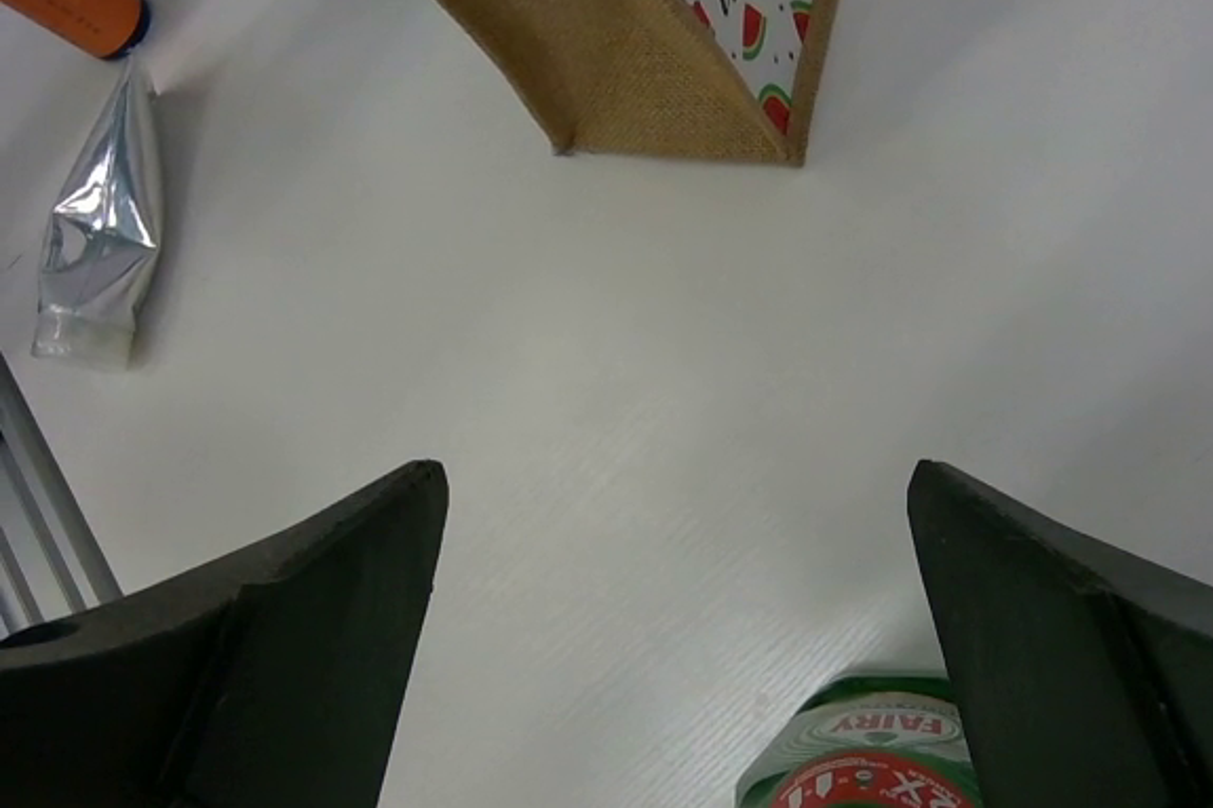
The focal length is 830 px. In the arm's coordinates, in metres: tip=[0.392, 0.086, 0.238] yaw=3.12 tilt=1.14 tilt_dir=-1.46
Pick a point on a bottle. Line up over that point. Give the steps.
Bottle: pixel (865, 785)
Where the gripper would land: (825, 543)
Gap right in the picture ≈ 0.024 m
Gap up in the picture ≈ -0.064 m
Picture right, in the arm's axes = (cos(yaw), sin(yaw)) = (cos(3.12), sin(3.12)) = (-1.000, 0.022)
Picture up, in the arm's axes = (-sin(yaw), cos(yaw)) = (-0.022, -1.000)
Move = gap right * picture right + gap up * picture up = 0.024 * (-1.000, 0.022) + (-0.064) * (-0.022, -1.000) = (-0.023, 0.065) m
Target = tip + move = (0.392, 0.086) + (-0.023, 0.065) = (0.369, 0.151) m
Distance to move = sqrt((-0.023)^2 + 0.065^2) = 0.069 m
Lined up to begin with (within 0.02 m)? 0.069 >= 0.02, so no
